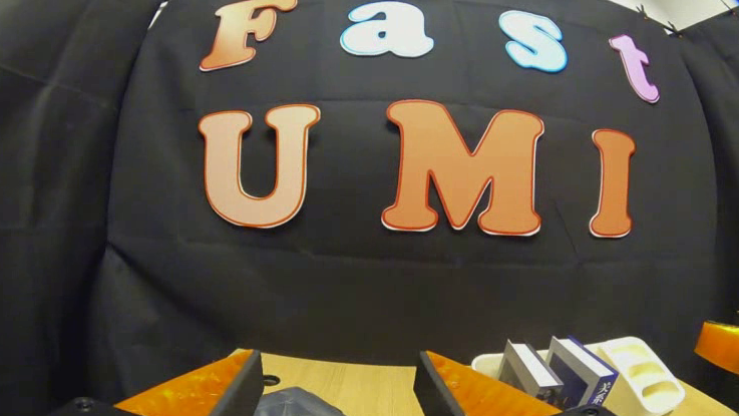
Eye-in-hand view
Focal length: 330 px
The surface at (x=493, y=90) — depth?
A. 269.5 cm B. 67.1 cm C. 33.5 cm D. 134.5 cm
B.
Tell me the distance from the viewpoint to the surface at (x=121, y=337).
A. 111.4 cm B. 66.9 cm
B.
Is the camera closer to the surface at (x=204, y=353) than to the surface at (x=79, y=149)?
A. Yes B. No
B.
What's the depth of the surface at (x=491, y=33) in this frame?
A. 66.8 cm B. 37.7 cm
A.
Compute the depth of the surface at (x=235, y=262) in camera coordinates.
A. 73.0 cm B. 9.1 cm C. 18.2 cm D. 36.5 cm
A.
Please report the distance between the lens and the surface at (x=476, y=314).
A. 34.0 cm B. 70.8 cm
B.
